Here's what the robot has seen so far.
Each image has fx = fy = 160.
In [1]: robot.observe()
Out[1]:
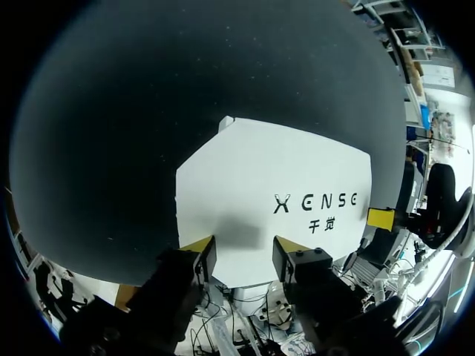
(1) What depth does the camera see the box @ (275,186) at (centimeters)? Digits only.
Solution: 12.3
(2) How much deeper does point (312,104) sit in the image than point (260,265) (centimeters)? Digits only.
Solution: 3.3
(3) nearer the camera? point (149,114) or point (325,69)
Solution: point (149,114)
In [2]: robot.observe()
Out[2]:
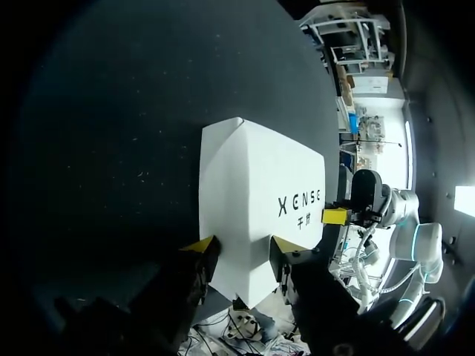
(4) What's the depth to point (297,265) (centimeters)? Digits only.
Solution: 7.1
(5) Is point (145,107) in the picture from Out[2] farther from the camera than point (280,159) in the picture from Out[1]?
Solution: No.
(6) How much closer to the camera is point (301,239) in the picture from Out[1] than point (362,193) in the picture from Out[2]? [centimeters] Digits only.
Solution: 10.9
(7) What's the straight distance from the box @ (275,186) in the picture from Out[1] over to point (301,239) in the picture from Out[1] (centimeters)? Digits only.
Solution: 6.6
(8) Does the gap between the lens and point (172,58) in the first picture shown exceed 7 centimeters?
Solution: Yes.
